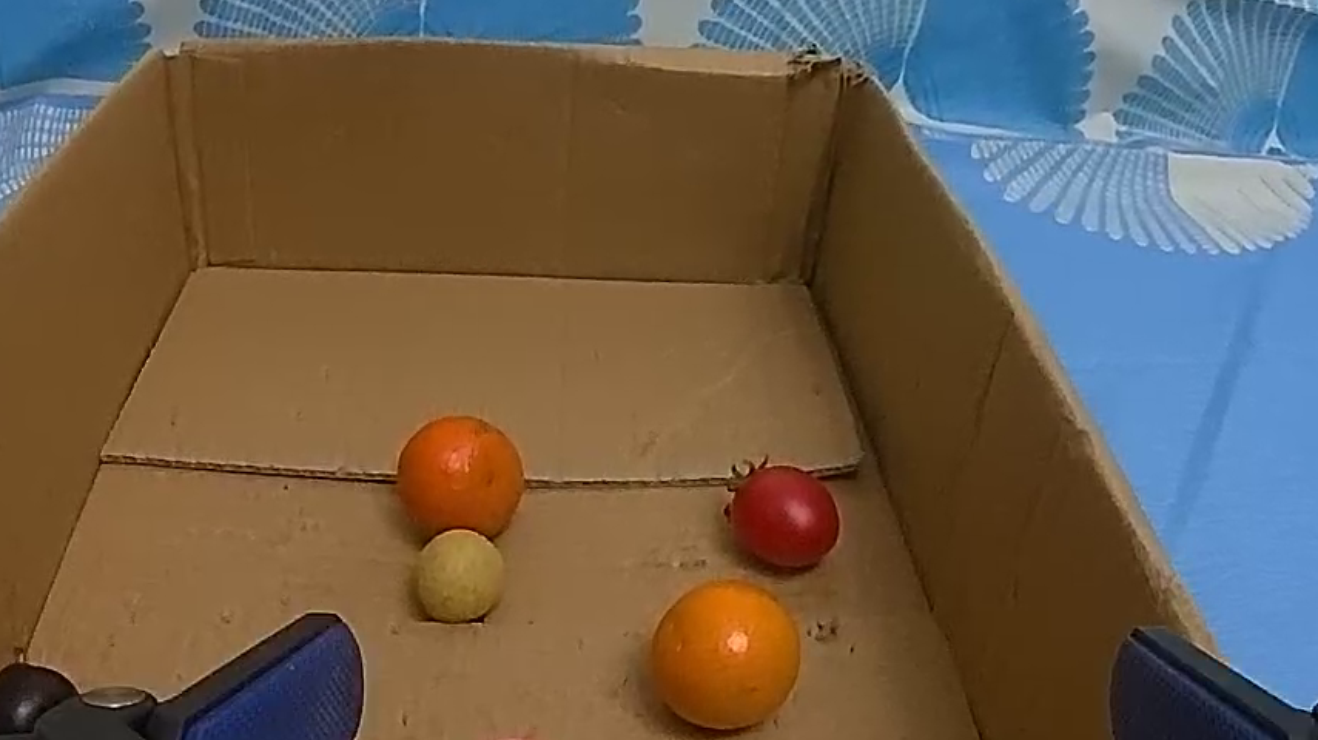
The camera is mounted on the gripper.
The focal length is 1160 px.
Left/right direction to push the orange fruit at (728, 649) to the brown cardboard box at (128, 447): left.
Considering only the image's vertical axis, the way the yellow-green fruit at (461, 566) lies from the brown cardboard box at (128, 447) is down.
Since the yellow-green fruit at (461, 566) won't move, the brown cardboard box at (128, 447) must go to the right in the image to meet it.
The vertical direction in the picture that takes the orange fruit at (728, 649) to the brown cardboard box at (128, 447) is up.
